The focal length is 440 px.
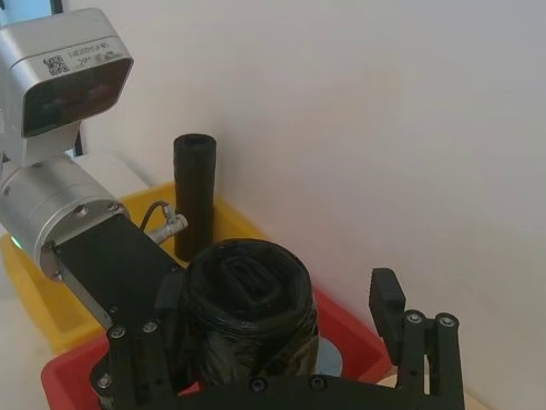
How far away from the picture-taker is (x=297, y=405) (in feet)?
0.35

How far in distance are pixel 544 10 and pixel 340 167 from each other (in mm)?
188

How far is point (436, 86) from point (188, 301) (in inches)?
9.07

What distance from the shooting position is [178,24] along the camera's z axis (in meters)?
0.52

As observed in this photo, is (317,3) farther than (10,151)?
Yes

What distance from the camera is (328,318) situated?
0.42m

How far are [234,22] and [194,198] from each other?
0.630ft

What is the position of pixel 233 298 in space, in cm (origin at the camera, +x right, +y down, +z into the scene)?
(-1.4, 3.3, 15.1)

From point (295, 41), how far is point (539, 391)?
0.33 metres

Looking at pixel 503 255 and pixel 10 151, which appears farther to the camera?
pixel 503 255

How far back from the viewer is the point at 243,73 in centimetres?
45.2

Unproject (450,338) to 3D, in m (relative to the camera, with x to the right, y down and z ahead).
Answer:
(0.058, 0.044, 0.144)

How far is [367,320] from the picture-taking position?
418 millimetres

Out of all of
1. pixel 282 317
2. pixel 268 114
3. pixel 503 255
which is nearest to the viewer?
pixel 282 317

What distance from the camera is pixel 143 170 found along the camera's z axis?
0.72 meters

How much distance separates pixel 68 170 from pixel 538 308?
30.7cm

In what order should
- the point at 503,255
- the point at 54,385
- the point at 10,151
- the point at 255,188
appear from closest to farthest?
the point at 10,151
the point at 503,255
the point at 54,385
the point at 255,188

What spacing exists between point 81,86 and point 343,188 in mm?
273

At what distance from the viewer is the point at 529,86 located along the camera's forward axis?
25.2 centimetres

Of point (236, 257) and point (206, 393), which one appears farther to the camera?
point (236, 257)

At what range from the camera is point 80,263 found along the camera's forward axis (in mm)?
218

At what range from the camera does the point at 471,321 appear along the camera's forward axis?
0.33 metres

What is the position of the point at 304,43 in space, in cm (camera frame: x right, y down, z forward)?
(2.7, -14.0, 37.7)
